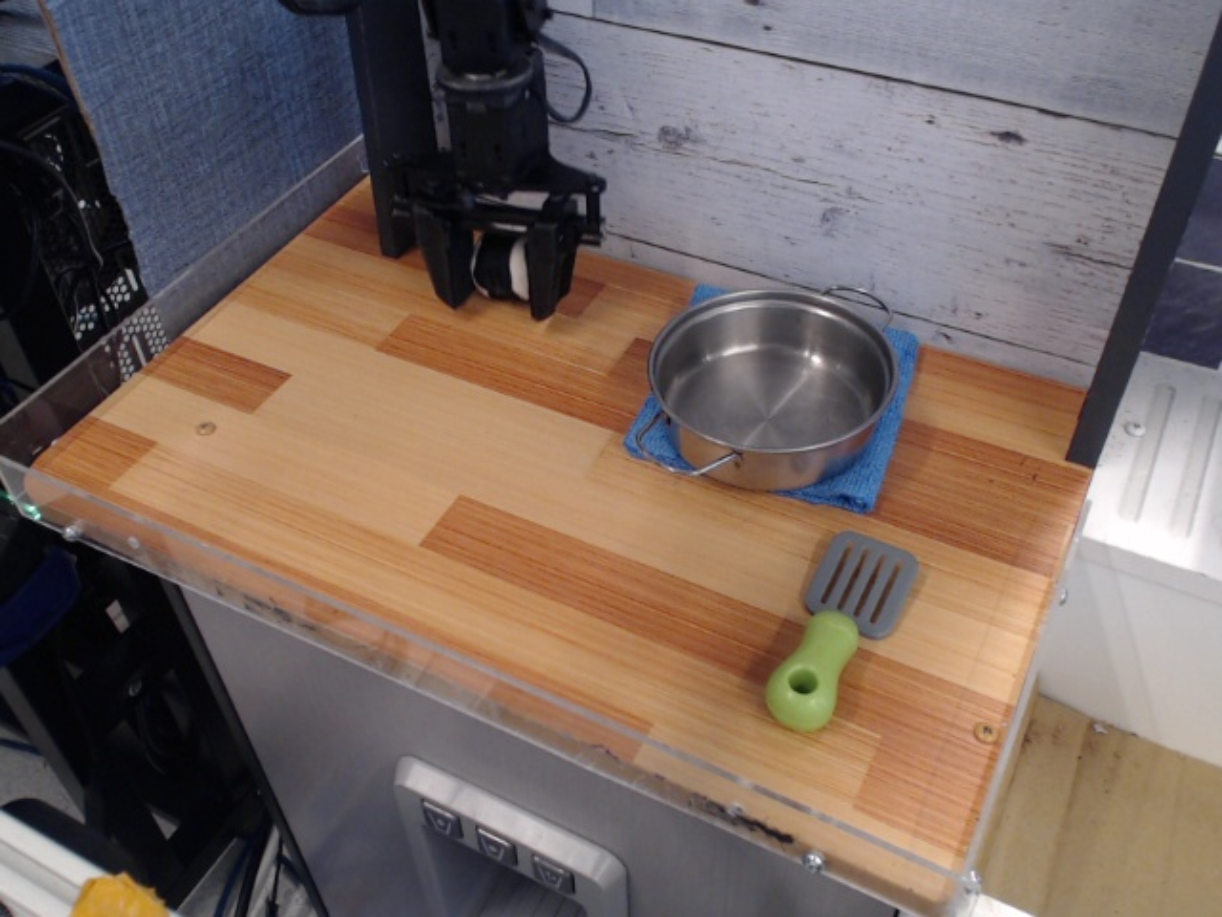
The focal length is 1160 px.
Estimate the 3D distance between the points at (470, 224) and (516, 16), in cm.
9.6
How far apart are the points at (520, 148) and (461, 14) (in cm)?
6.2
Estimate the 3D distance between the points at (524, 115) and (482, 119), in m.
0.023
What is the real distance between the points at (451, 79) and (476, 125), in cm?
2.1
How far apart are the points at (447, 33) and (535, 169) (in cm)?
7.1
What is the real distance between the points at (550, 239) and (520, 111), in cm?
5.5
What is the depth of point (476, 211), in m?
0.519
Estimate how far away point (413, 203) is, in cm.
52.7
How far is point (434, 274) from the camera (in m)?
0.536
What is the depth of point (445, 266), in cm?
53.1
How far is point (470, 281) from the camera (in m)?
0.559
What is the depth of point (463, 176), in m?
0.501
